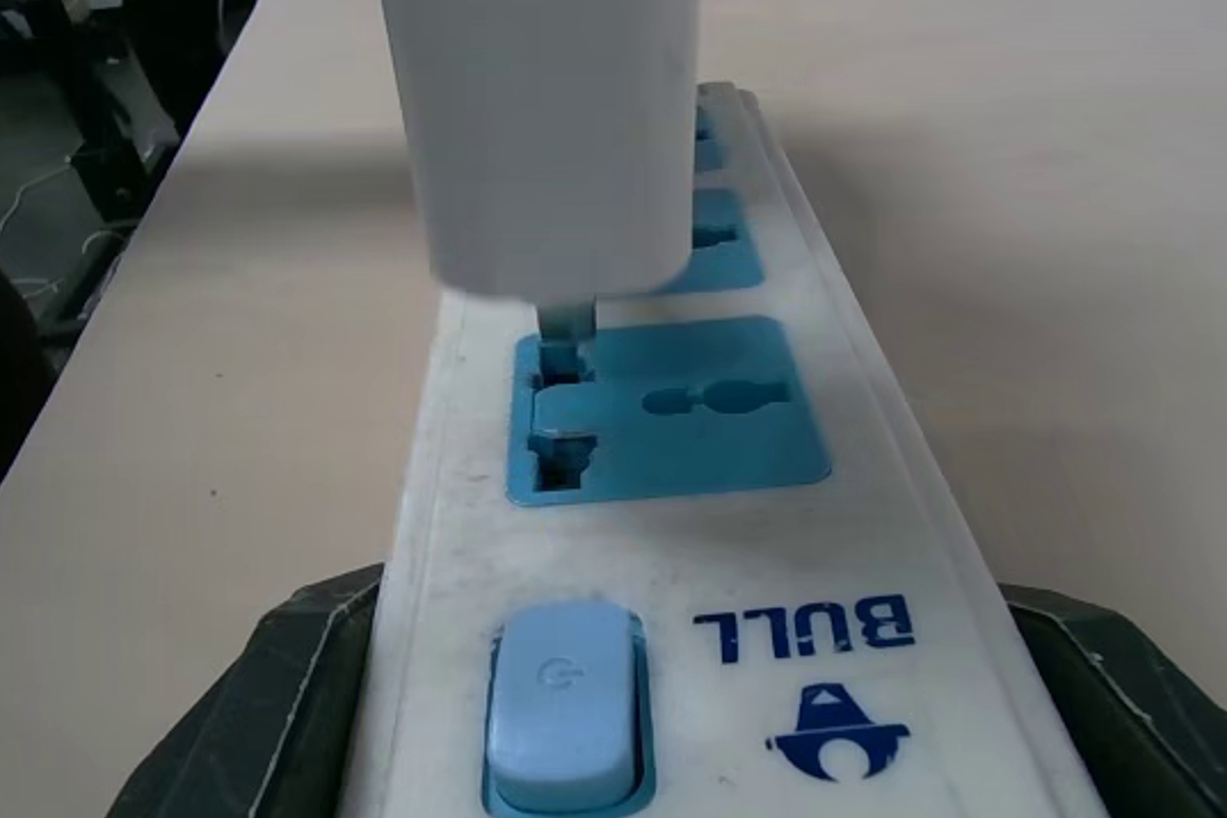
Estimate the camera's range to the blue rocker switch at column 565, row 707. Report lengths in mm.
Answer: about 66 mm
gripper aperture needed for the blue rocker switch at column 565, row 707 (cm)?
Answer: about 1.1 cm
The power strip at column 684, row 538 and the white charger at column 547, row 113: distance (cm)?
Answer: about 3.6 cm
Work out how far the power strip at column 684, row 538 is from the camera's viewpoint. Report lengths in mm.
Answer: about 80 mm
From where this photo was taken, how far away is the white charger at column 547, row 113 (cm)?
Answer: about 6.5 cm
